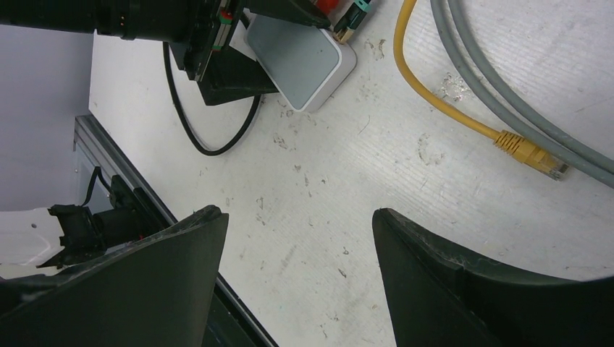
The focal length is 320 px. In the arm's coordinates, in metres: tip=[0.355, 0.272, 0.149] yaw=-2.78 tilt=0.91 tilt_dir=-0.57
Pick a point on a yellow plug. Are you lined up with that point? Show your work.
Yellow plug: pixel (518, 147)
Spot straight below the gripper: (402, 170)
Gap right in the image ≈ 0.078 m
Gap up in the image ≈ 0.024 m
Image right, in the arm's axes = (cos(yaw), sin(yaw)) = (cos(-2.78), sin(-2.78)) = (-0.935, -0.354)
Image up, in the arm's axes = (-sin(yaw), cos(yaw)) = (0.354, -0.935)
Move = gap right × image right + gap up × image up = 0.078 × (-0.935, -0.354) + 0.024 × (0.354, -0.935) = (-0.064, -0.050) m
Target = tip + move = (0.355, 0.272) + (-0.064, -0.050) = (0.291, 0.222) m
Length of the move = √((-0.064)² + (-0.050)²) = 0.081 m
Lined up (within 0.02 m)? 0.081 ≥ 0.02, so no
